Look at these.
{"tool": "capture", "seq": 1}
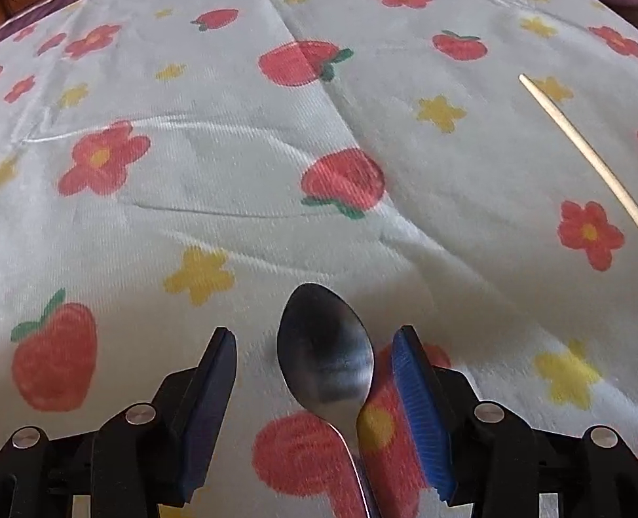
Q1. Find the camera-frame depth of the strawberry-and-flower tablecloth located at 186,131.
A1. 0.190 m

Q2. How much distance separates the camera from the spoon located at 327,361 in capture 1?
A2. 0.120 m

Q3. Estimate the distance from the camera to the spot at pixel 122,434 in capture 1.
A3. 0.069 m

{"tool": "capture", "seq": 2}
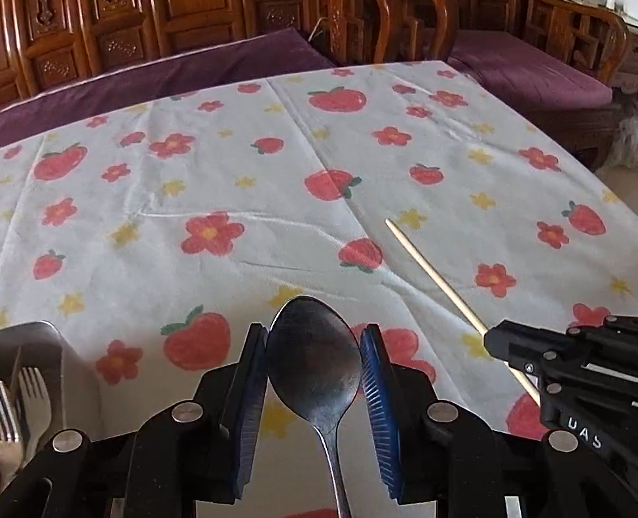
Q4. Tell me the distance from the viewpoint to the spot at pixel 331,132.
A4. 0.453 m

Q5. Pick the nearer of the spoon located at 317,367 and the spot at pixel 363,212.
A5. The spoon located at 317,367

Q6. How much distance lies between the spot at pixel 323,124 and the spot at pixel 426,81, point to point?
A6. 0.224 m

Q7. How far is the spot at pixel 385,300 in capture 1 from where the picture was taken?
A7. 0.139 m

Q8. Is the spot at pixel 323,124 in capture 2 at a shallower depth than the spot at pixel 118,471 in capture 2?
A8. No

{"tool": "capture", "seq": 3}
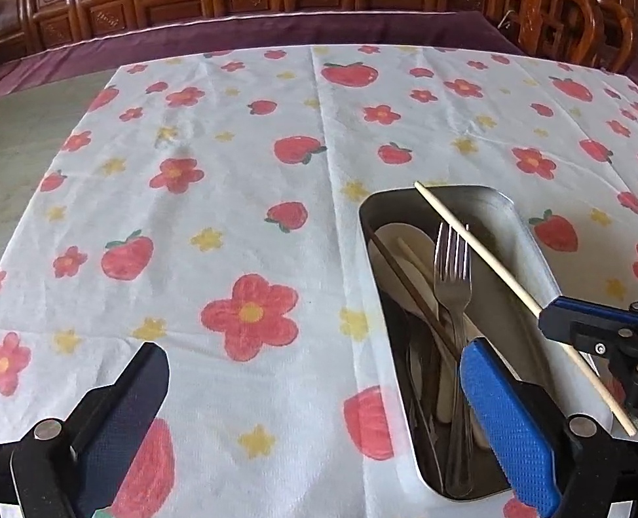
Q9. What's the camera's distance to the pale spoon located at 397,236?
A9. 0.285 m

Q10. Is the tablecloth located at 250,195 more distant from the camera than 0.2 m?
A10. Yes

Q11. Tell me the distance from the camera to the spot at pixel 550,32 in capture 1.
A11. 0.226 m

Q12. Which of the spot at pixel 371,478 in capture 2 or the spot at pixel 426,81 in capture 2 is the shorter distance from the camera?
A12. The spot at pixel 371,478 in capture 2

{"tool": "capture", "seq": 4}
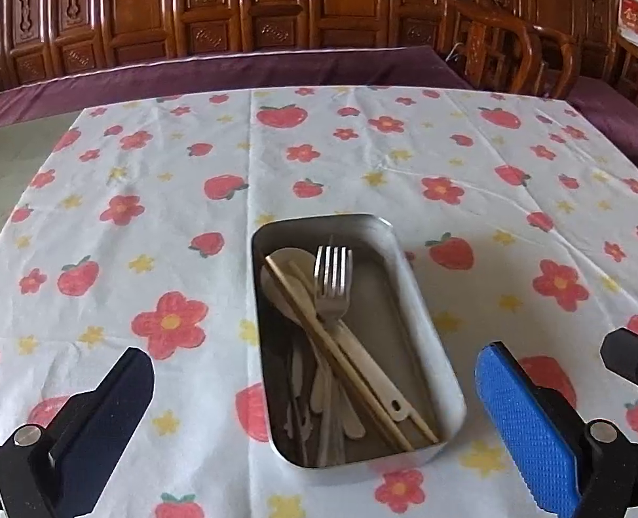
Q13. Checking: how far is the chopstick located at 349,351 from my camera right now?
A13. 0.289 m

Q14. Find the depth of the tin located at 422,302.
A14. 0.287 m

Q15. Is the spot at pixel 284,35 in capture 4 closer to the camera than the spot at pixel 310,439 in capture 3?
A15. No

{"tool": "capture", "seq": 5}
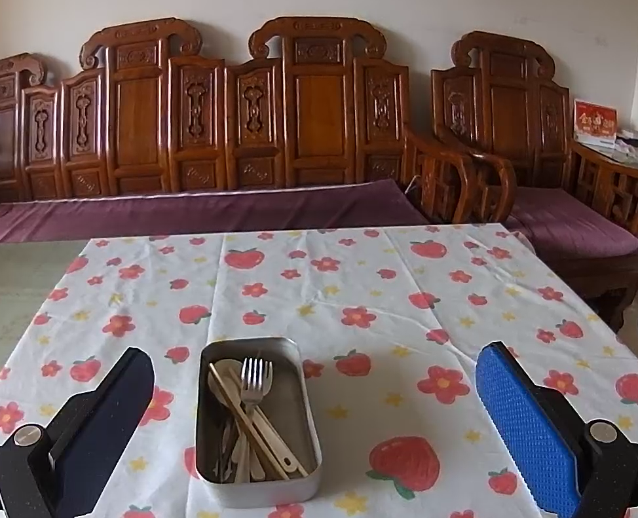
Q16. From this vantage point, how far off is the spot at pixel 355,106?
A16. 1.429 m

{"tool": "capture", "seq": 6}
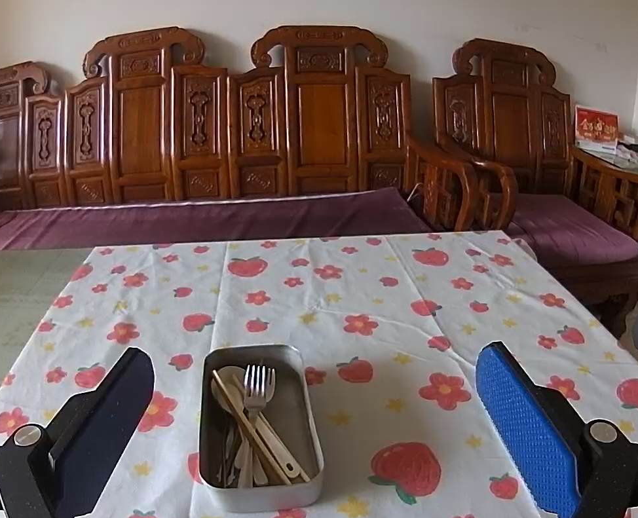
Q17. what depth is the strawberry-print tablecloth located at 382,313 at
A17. 0.664 m

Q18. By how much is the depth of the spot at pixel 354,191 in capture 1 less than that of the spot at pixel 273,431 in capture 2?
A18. 0.063 m

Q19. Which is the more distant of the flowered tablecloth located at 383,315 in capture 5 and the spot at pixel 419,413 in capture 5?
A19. The flowered tablecloth located at 383,315 in capture 5

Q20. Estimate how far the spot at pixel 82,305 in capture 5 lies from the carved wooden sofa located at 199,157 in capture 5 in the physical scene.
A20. 0.928 m

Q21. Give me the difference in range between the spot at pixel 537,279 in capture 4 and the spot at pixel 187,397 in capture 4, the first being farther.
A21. 0.089 m

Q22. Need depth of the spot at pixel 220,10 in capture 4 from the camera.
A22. 1.082 m

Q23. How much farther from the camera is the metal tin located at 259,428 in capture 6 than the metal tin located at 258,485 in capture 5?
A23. 0.100 m

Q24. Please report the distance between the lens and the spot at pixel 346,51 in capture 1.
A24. 0.215 m

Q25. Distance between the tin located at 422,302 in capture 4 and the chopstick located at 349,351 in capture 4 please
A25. 0.063 m

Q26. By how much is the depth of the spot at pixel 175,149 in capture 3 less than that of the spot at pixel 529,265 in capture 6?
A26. 0.395 m

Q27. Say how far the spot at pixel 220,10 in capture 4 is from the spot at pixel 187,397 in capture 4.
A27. 1.221 m

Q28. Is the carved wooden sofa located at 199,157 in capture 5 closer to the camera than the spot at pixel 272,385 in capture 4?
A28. No

